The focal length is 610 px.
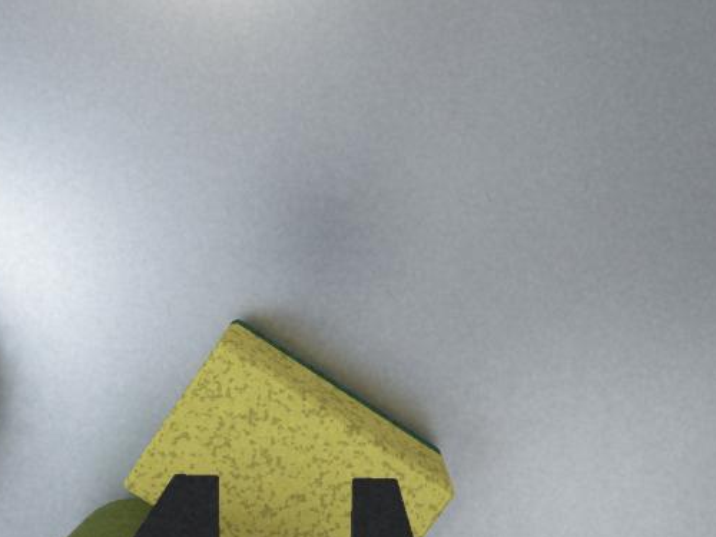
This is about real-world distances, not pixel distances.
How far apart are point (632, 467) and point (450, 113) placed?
0.589 ft

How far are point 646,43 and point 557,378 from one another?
14.6cm

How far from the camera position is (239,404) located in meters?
0.233

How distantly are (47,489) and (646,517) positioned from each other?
0.272 metres

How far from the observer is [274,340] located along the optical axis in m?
0.266

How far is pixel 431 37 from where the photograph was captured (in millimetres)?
247

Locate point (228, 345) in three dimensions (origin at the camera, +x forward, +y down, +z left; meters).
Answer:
(0.230, 0.029, 0.049)

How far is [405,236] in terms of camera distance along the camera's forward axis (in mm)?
261

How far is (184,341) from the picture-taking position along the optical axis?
265 mm

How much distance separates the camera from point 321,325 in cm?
26.6

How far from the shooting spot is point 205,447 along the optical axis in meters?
0.236

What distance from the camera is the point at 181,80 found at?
0.807 ft

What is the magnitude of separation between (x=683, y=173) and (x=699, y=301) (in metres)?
0.056

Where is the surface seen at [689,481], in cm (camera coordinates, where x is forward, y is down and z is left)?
(28.5, 9.7, -15.1)

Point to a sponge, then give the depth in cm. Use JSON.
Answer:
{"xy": [287, 460], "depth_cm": 23.8}
